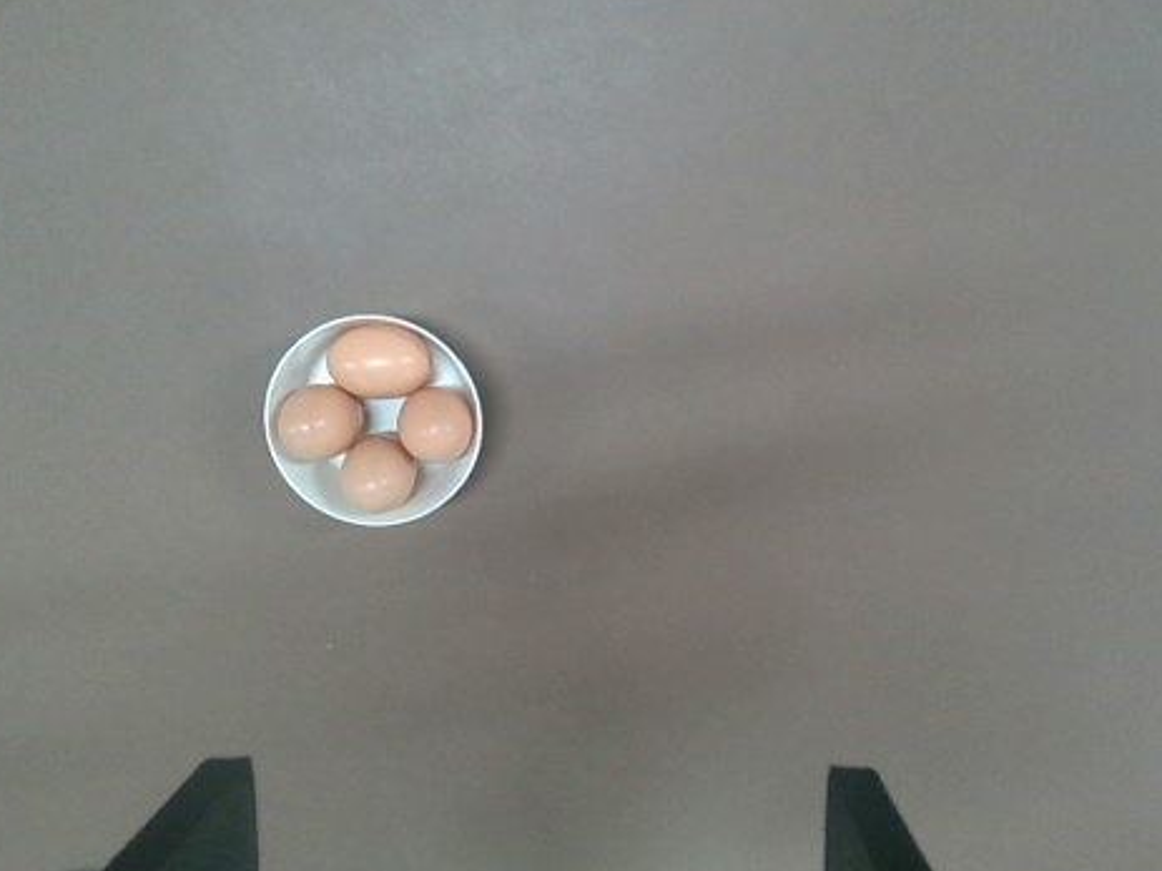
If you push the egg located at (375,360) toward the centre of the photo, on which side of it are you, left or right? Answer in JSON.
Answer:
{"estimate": "left"}
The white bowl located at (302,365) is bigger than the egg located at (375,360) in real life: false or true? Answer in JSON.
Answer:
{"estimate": "true"}
